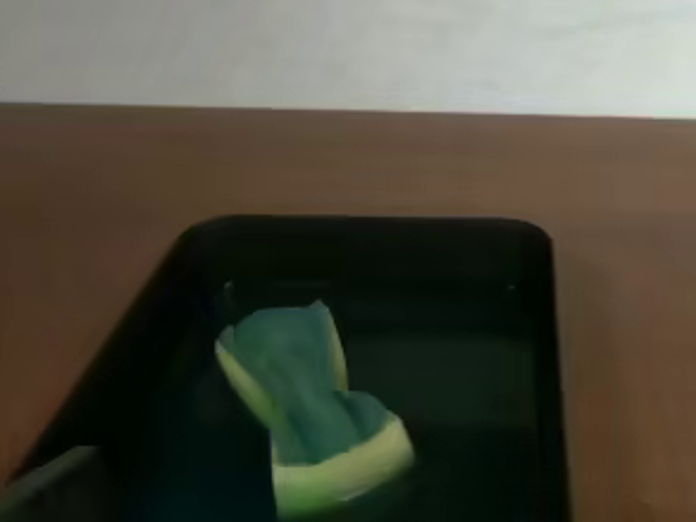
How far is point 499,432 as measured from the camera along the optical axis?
0.327 metres

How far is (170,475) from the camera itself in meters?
0.332

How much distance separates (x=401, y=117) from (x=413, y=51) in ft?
0.174

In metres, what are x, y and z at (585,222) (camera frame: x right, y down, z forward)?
(0.146, -0.023, 0.459)

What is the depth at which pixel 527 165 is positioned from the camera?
529mm

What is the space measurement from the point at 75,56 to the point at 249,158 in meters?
0.196

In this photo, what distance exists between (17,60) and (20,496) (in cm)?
66.5

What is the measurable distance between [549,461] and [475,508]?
0.034m

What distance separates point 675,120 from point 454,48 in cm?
18.4

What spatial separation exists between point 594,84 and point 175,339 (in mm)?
370

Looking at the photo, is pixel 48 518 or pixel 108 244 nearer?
pixel 48 518

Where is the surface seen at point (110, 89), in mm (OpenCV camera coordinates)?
(-190, -142, 678)

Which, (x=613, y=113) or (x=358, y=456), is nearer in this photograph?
(x=358, y=456)

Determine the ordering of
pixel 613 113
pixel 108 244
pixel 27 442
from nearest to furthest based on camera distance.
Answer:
1. pixel 27 442
2. pixel 108 244
3. pixel 613 113

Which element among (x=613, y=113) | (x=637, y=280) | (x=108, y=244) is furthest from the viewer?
(x=613, y=113)

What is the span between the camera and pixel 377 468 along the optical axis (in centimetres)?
30.1

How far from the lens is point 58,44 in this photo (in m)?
0.665

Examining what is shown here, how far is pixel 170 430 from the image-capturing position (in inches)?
13.92

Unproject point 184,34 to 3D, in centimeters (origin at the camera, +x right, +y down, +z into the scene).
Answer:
(-12.5, -17.9, 63.4)

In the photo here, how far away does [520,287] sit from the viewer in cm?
39.9

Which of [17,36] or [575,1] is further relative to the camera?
[17,36]

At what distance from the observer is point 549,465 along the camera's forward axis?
0.991 ft

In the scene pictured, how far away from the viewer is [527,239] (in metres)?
0.384
